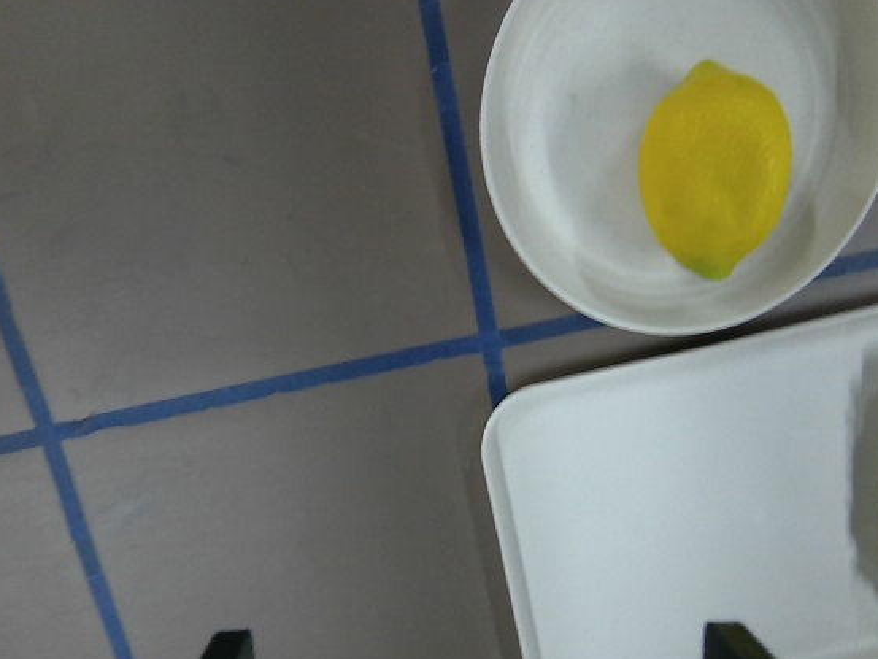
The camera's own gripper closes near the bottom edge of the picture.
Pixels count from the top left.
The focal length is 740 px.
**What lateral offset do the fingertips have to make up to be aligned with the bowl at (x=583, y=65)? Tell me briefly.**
6.0cm right or so.

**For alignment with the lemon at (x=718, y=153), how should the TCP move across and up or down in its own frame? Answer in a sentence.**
It's 11.8cm right and 13.6cm up in the gripper's frame.

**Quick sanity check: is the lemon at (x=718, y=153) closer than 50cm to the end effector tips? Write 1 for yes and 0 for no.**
1

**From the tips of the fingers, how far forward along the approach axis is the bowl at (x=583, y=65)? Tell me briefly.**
Still 18.5cm.

